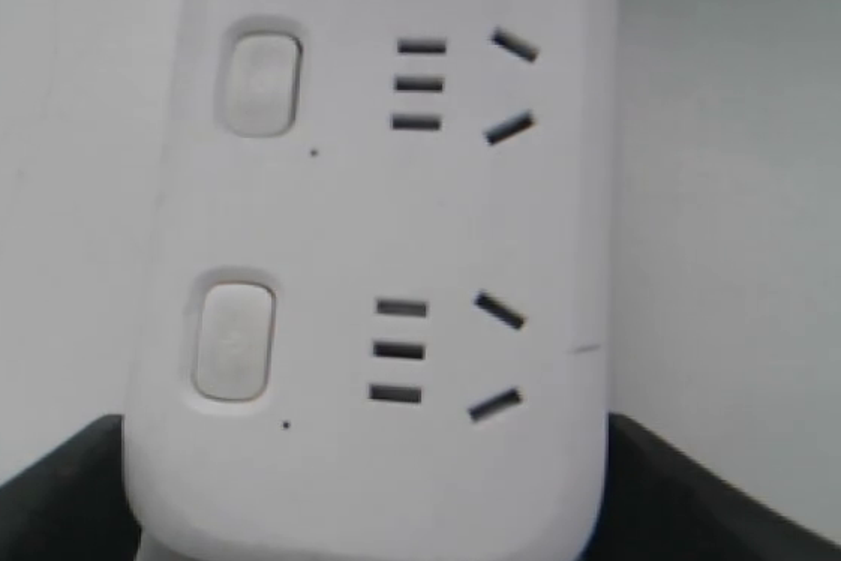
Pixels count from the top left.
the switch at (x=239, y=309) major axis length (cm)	1.7
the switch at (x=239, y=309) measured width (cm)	1.1
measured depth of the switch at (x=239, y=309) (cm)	11.0
